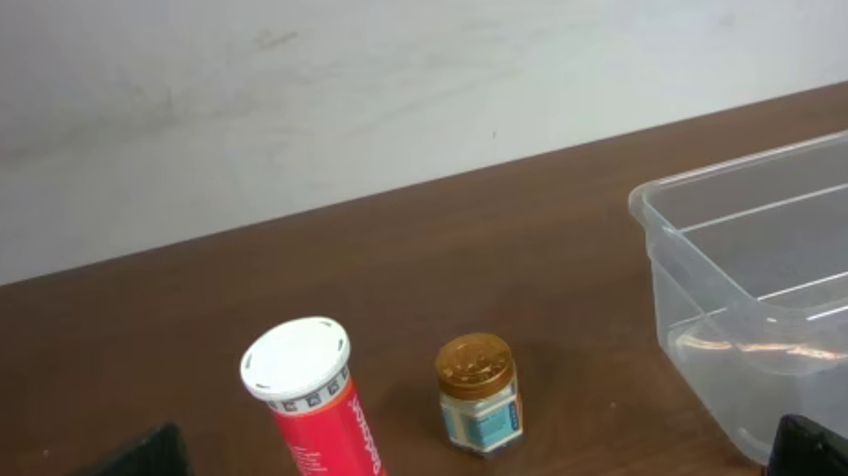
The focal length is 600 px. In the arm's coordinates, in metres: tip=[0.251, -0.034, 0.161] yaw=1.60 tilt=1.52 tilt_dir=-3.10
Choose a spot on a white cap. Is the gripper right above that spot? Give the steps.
White cap: pixel (297, 355)
Where the gripper would land: below the image
Offset right in the image: about -0.062 m
Offset up in the image: about 0.072 m
Image right, in the arm's axes = (cos(yaw), sin(yaw)) = (cos(1.60), sin(1.60)) = (-0.029, 1.000)
Image up, in the arm's axes = (-sin(yaw), cos(yaw)) = (-1.000, -0.029)
Move = offset right * image right + offset up * image up = -0.062 * (-0.029, 1.000) + 0.072 * (-1.000, -0.029) = (-0.070, -0.064) m
Goal = tip + move = (0.251, -0.034) + (-0.070, -0.064) = (0.181, -0.098) m
Distance to move = sqrt((-0.070)^2 + (-0.064)^2) = 0.095 m
Lined up (within 0.02 m)? 0.095 >= 0.02, so no
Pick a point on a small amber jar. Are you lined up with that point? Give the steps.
Small amber jar: pixel (473, 364)
Where the gripper would land: below the image
Offset right in the image: about -0.024 m
Offset up in the image: about 0.158 m
Image right, in the arm's axes = (cos(yaw), sin(yaw)) = (cos(1.60), sin(1.60)) = (-0.029, 1.000)
Image up, in the arm's axes = (-sin(yaw), cos(yaw)) = (-1.000, -0.029)
Move = offset right * image right + offset up * image up = -0.024 * (-0.029, 1.000) + 0.158 * (-1.000, -0.029) = (-0.157, -0.029) m
Goal = tip + move = (0.251, -0.034) + (-0.157, -0.029) = (0.094, -0.063) m
Distance to move = sqrt((-0.157)^2 + (-0.029)^2) = 0.160 m
Lined up (within 0.02 m)? 0.160 >= 0.02, so no
